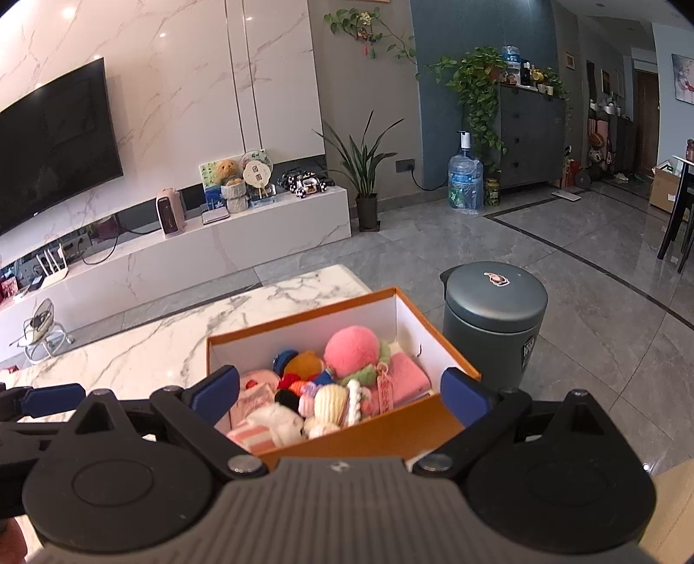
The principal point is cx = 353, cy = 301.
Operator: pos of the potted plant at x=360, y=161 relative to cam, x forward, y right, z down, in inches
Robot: (71.8, 4.2, -30.7)
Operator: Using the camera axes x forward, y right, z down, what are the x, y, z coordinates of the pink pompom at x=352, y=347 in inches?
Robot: (17.1, 0.6, 2.9)
